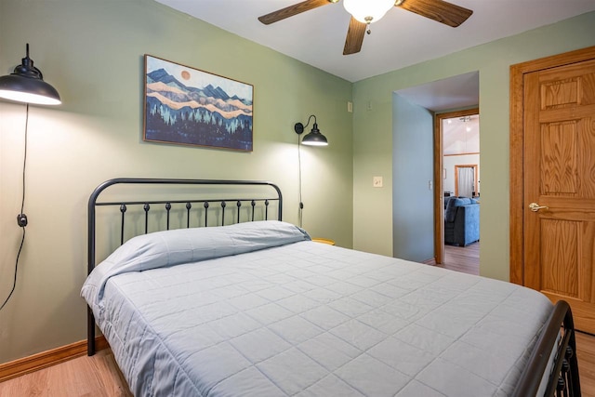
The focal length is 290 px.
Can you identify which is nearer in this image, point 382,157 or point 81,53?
point 81,53

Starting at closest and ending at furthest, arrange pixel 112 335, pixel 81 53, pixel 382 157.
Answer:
pixel 112 335 → pixel 81 53 → pixel 382 157

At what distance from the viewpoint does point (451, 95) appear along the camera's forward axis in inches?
136

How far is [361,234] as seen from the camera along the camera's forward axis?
3.62 m

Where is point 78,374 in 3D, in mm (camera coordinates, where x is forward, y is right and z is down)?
(1672, -1253, 1006)

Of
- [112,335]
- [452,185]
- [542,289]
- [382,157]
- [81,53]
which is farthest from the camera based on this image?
[452,185]

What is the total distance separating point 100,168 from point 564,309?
248cm

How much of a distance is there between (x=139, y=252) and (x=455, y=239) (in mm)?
5394

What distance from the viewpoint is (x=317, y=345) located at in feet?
2.85

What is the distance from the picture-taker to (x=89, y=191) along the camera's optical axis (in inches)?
72.6

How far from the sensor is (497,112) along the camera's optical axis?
104 inches

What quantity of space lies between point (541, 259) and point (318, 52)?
2726 millimetres

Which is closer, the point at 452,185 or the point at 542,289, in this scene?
the point at 542,289

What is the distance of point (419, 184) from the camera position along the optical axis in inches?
152

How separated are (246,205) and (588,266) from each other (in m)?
2.78

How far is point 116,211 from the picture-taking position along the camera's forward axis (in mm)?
1943

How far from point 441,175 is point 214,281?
3.69 m

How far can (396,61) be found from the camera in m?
3.09

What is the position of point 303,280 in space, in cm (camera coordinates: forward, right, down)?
(146, 3, 41)

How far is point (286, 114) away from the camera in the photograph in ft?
9.69

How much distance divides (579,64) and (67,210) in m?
3.79

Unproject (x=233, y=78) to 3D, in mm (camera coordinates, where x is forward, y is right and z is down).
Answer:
(2533, -552, -1040)
